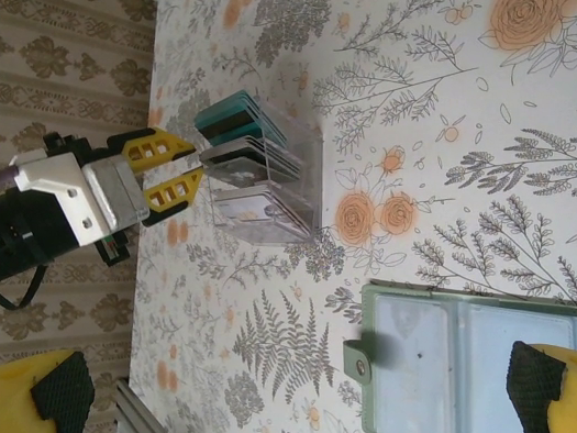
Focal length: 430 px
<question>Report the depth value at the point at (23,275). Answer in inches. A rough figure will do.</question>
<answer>27 inches.</answer>
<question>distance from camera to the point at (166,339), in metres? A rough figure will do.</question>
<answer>That's 0.61 metres.</answer>
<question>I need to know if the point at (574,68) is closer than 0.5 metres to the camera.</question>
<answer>Yep</answer>
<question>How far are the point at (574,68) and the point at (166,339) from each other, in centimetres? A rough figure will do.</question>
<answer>57 centimetres or so.</answer>
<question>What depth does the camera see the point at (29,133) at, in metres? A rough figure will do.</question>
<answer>0.68 metres or so.</answer>
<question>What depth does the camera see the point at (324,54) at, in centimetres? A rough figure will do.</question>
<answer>37 centimetres from the camera.</answer>
